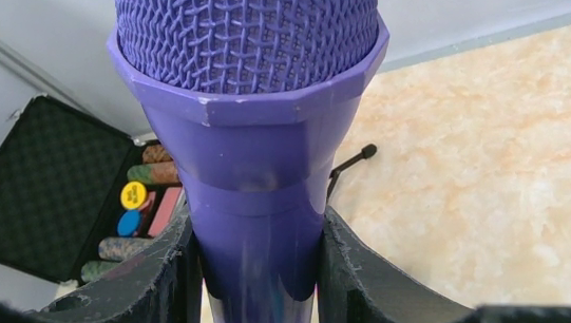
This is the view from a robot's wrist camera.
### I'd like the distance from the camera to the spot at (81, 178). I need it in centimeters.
It's about 83.3 centimeters away.

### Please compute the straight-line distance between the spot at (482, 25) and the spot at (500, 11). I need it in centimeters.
Close to 3.1 centimeters.

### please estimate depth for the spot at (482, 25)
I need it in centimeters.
About 62.8 centimeters.

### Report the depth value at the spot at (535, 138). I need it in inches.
That's 19.8 inches.

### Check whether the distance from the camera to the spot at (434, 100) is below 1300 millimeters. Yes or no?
Yes

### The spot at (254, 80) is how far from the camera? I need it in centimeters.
Roughly 7.0 centimeters from the viewpoint.

